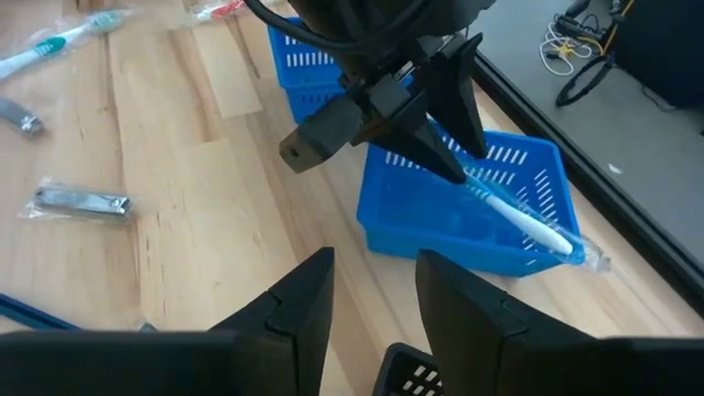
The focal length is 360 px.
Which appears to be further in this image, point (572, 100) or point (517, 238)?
point (572, 100)

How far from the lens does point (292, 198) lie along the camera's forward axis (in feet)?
1.003

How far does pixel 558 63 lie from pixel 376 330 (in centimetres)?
232.5

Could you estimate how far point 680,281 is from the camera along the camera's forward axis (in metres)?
0.283

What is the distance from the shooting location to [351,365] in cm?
23.4

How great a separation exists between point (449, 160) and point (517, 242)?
0.360 feet

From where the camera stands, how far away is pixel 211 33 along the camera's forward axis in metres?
0.433

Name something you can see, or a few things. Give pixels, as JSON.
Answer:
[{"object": "clear-wrapped white toothbrush", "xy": [517, 220]}, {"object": "blue slotted plastic bin", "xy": [484, 237]}]

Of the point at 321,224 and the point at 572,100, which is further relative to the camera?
the point at 572,100

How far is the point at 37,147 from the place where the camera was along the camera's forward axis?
1.014 feet

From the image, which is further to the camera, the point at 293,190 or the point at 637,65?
the point at 637,65

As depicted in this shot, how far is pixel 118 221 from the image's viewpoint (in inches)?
10.89

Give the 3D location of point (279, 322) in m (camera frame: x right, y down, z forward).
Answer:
(-0.012, 0.021, 0.062)

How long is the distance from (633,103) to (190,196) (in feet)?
7.660

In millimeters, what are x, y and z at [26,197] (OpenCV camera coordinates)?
(-255, -2, 281)

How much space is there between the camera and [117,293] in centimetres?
24.6

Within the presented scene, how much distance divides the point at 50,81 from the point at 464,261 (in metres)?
0.432

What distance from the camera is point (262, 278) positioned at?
262 mm
